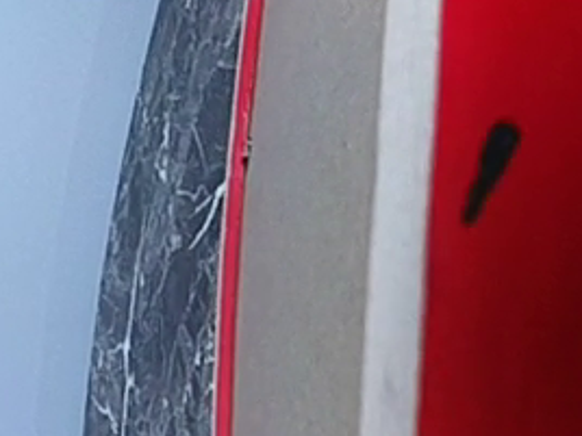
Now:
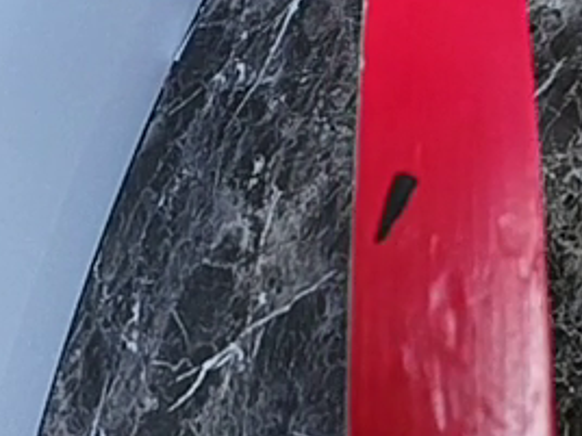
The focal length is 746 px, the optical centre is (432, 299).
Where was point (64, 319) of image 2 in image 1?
[116, 151]
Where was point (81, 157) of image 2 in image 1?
out of view
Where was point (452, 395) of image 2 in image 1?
moved
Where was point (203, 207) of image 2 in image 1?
out of view
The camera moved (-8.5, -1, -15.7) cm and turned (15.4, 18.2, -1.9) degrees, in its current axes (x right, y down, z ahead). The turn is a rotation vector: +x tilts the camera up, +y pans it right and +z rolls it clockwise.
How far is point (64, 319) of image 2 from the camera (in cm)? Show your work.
In image 1: (116, 151)
Lens distortion: too large to triangulate
Depth ≈ 63.9 cm
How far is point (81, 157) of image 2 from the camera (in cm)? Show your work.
In image 1: out of view, so can't triangulate
Depth ≈ 62.0 cm
